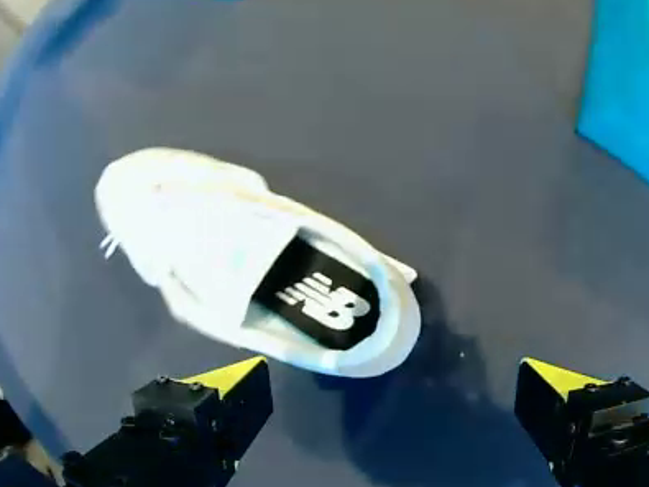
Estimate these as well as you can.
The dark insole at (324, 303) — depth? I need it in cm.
23.6
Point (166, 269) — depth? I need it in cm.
20.1
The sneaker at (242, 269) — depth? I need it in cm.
18.2
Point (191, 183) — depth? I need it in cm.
21.1
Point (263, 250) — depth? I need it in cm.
18.2
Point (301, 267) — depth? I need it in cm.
24.4
